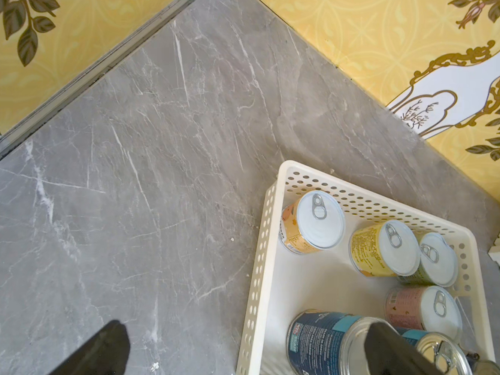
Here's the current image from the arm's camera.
Is 10 inches more than the distance from the fingertips to the pink-labelled can seen at <419, 307>?
(1) No (2) Yes
-> (1) No
